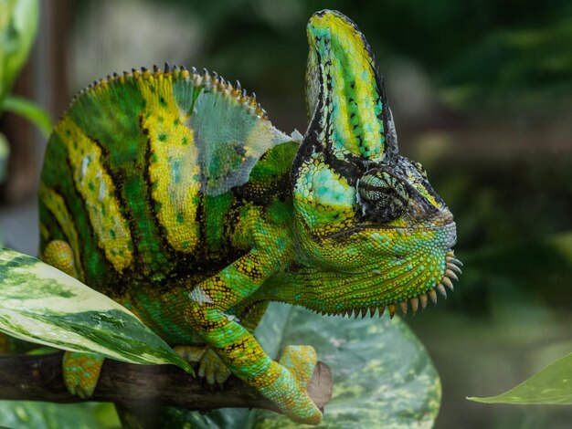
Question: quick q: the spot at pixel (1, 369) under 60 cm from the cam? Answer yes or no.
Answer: yes

